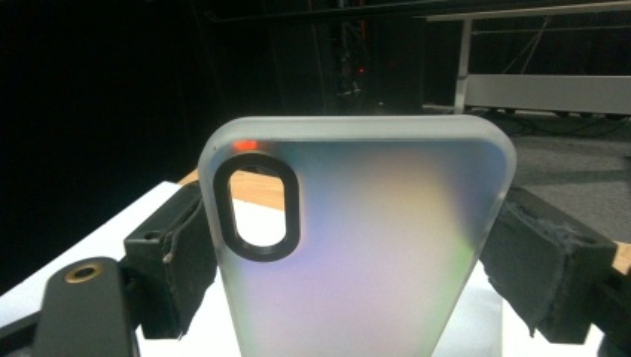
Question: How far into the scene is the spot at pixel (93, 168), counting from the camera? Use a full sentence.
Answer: From the viewpoint of this photo, the spot at pixel (93, 168) is 106.3 cm away.

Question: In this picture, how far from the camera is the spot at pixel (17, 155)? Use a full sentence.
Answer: Along the camera's viewing axis, the spot at pixel (17, 155) is 87.0 cm out.

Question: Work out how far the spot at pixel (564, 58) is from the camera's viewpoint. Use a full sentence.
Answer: The z-distance from the camera to the spot at pixel (564, 58) is 144.8 cm.

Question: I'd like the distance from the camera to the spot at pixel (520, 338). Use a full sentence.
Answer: In this image, the depth of the spot at pixel (520, 338) is roughly 28.1 cm.

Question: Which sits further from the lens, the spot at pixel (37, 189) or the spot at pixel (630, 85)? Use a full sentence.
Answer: Of the two, the spot at pixel (630, 85) and the spot at pixel (37, 189), the farther is the spot at pixel (630, 85).

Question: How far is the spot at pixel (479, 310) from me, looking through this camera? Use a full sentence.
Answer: The estimated depth of the spot at pixel (479, 310) from the camera is 31.6 cm.

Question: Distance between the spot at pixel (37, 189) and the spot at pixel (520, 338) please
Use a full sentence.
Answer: The actual distance between the spot at pixel (37, 189) and the spot at pixel (520, 338) is close to 117.7 cm.

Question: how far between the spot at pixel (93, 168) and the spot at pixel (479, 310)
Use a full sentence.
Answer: The real-world distance between the spot at pixel (93, 168) and the spot at pixel (479, 310) is approximately 117.8 cm.

